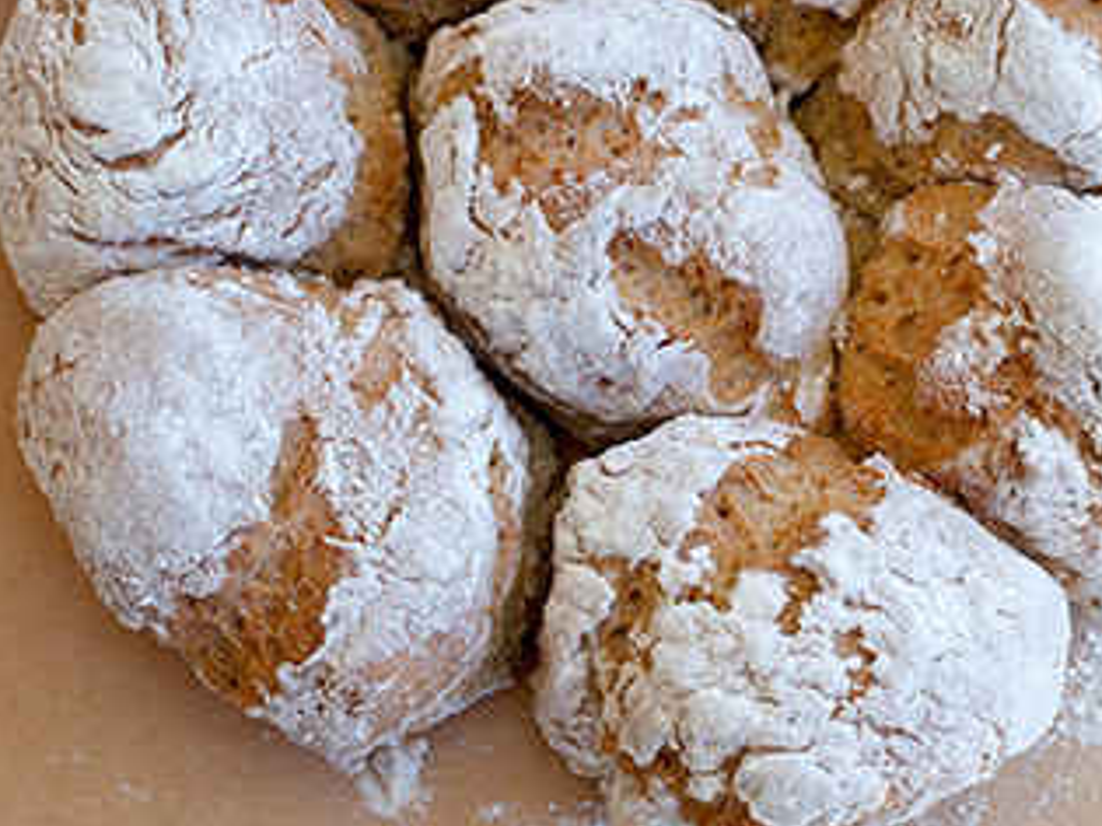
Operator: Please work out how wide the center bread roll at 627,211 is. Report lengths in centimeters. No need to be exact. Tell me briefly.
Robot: Maybe 6 cm.
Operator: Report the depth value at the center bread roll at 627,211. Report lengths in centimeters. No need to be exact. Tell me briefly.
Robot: Close to 40 cm.
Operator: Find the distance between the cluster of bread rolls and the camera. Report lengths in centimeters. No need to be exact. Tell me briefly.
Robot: I'd estimate 40 cm.
